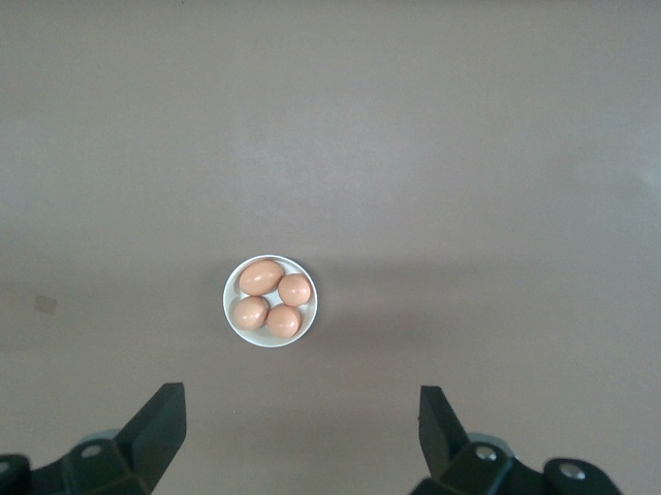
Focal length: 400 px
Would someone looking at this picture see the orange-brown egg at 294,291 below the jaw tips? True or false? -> False.
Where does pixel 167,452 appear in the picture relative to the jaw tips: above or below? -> Below.
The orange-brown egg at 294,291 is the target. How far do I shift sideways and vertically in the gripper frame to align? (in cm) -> 3.3 centimetres to the left; 3.1 centimetres down.
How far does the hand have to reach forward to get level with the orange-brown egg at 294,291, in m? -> Around 0.333 metres.
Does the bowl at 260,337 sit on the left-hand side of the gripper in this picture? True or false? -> True.
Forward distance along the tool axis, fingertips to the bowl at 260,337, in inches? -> Around 13.4 inches.
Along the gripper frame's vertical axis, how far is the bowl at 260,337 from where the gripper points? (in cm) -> 9.4 centimetres down.
